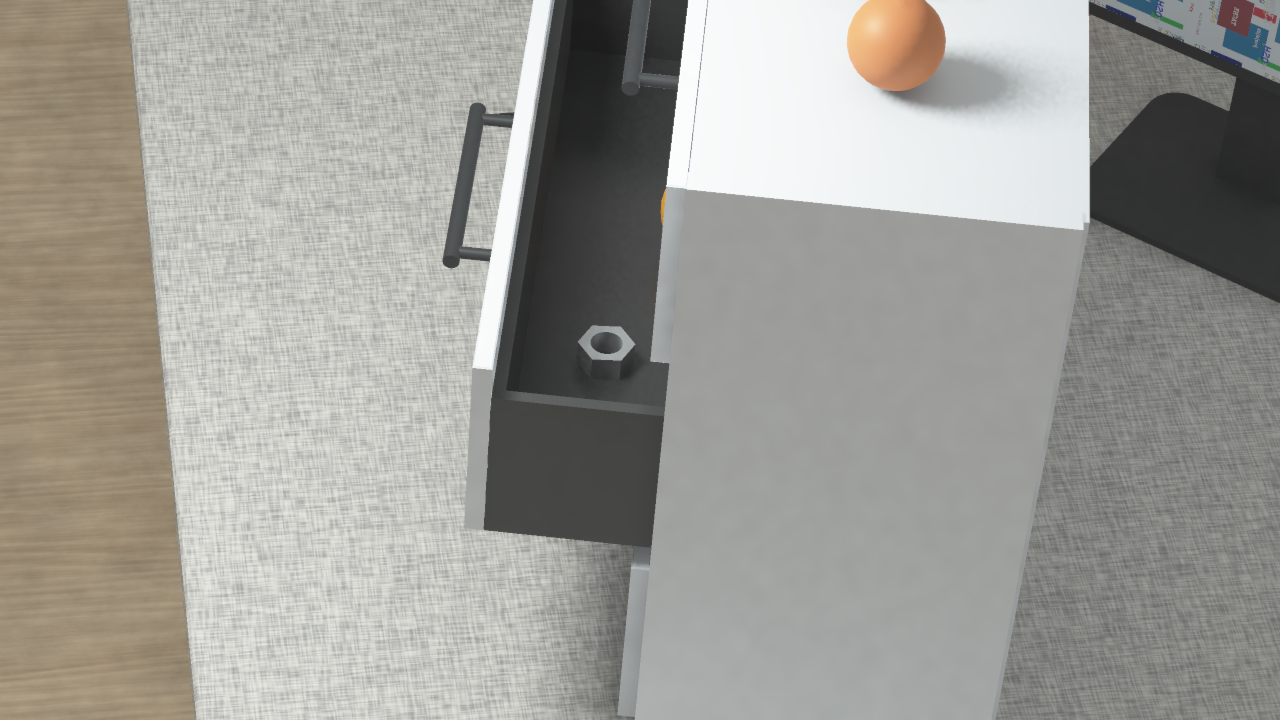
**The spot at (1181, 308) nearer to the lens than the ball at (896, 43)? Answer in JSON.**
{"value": false}

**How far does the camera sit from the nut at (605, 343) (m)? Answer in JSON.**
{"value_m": 2.55}

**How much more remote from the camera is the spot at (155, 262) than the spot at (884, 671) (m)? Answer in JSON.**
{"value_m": 0.39}

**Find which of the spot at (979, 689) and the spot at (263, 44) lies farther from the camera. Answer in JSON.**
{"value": "spot at (263, 44)"}

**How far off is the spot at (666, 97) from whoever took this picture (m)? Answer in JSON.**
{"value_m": 2.75}

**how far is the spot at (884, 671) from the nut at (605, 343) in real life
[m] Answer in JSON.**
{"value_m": 0.28}

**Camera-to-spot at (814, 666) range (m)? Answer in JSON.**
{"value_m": 2.46}

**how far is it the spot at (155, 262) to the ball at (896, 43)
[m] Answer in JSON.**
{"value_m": 0.79}

